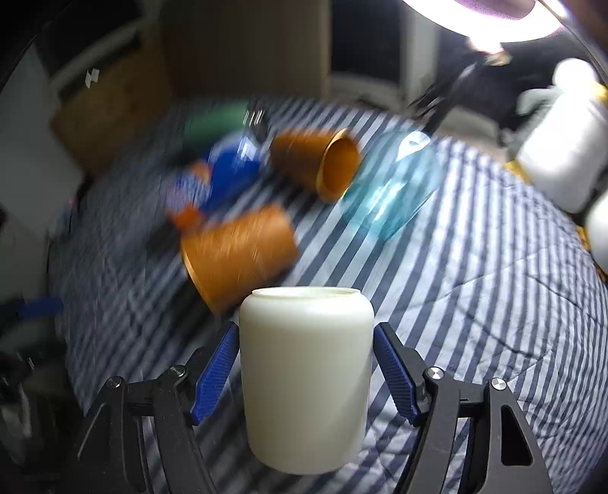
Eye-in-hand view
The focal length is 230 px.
Q: How much farther from the camera is point (372, 124) than the cream white cup at (306, 376), in centimeters? Just the number.
A: 22.1
Q: Estimate the distance between the camera and point (364, 159). In centimeters, please. Just the number.
A: 21.4
Q: please estimate depth for point (409, 256)
In centimeters, please. Just the number.
A: 20.9
Q: In terms of depth, which comes first from the camera: point (343, 390) or point (180, 158)?
A: point (343, 390)
